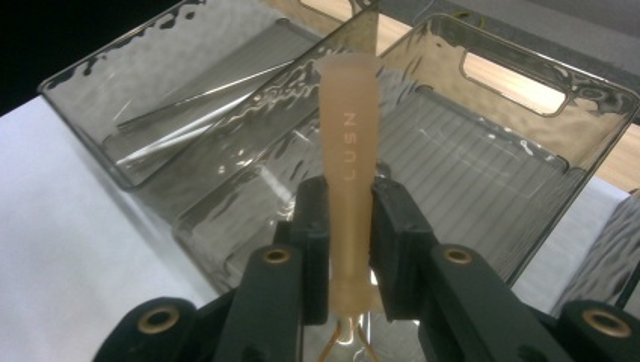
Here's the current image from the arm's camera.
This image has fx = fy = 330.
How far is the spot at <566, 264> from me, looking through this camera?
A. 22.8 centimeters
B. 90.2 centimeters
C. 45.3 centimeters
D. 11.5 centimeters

A

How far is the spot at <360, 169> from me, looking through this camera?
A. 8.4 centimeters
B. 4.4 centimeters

A

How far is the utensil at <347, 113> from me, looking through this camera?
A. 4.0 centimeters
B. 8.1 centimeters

B

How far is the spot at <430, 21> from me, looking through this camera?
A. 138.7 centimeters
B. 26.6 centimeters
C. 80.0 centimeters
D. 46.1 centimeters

B

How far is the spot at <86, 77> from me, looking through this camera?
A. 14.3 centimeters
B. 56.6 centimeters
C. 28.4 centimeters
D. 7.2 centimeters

C

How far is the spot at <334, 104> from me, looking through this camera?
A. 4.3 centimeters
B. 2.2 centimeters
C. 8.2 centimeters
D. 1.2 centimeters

C

